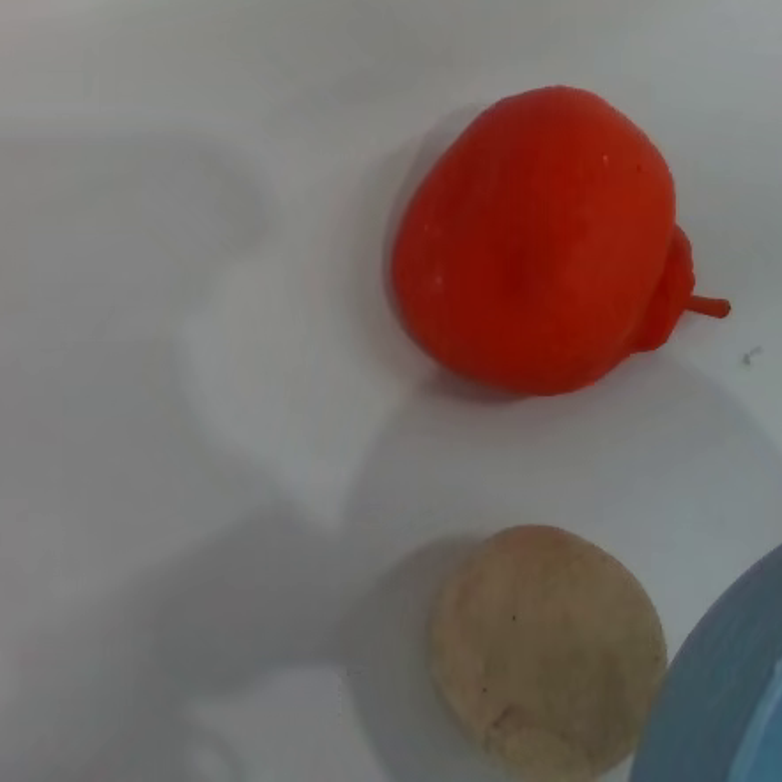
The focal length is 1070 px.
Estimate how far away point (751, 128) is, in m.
0.359
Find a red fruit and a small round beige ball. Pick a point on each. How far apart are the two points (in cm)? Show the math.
Red fruit: pixel (542, 268), depth ≈ 27.0 cm
Small round beige ball: pixel (547, 632), depth ≈ 26.3 cm
Offset across the image ≈ 8.9 cm
Depth offset = 27.0 − 26.3 = 0.7 cm
Total distance = √(offset across the image² + depth offset²) = √(8.9² + 0.7²) = 8.9 cm
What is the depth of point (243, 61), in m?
0.329
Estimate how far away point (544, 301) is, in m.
0.271
